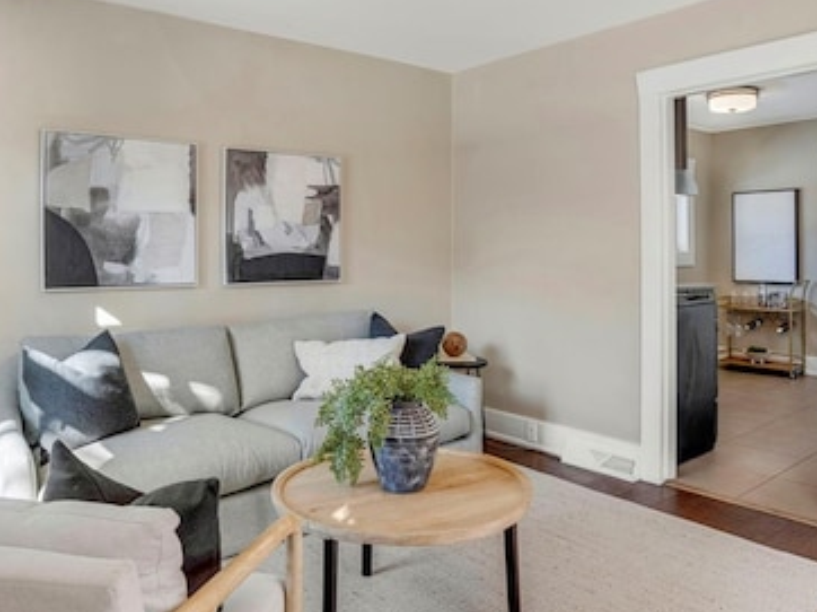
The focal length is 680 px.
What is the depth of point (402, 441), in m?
2.16
